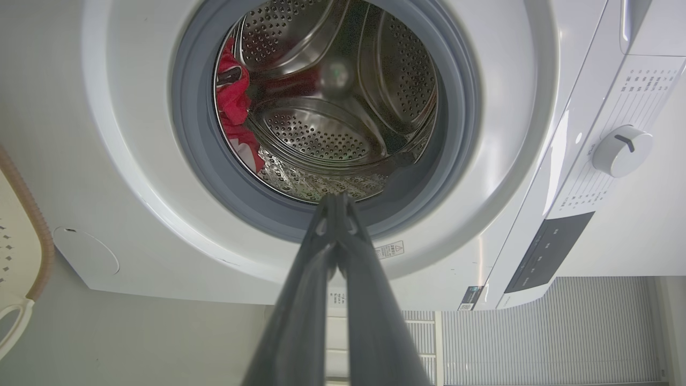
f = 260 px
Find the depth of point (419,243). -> 38.8 cm
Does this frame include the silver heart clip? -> no
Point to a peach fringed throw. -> no peach fringed throw in this image
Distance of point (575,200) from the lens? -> 33.0 cm
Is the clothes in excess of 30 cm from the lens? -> yes
